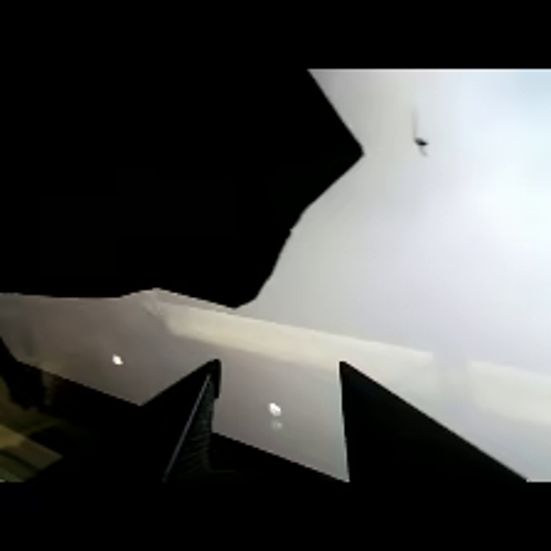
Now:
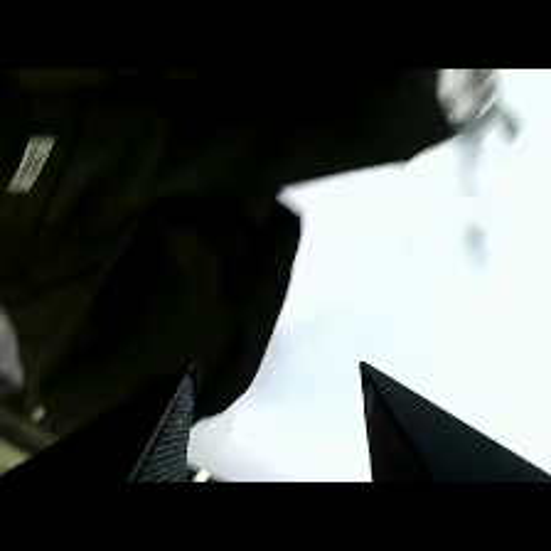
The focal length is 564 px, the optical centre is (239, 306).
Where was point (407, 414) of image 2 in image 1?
on the gripper
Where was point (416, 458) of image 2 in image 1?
on the gripper
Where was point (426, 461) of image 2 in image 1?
on the gripper
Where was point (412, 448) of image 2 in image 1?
on the gripper
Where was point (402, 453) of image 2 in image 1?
on the gripper
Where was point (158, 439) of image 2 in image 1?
on the gripper
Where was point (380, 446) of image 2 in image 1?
on the gripper
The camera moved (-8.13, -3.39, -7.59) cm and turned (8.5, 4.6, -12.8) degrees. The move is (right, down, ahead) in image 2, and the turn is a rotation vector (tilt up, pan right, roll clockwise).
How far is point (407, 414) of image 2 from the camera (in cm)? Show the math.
Match in image 1: it moves with the camera, so can't triangulate
Depth by eye ~ 13.6 cm
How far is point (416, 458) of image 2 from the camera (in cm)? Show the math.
Match in image 1: it moves with the camera, so can't triangulate
Depth by eye ~ 12.6 cm
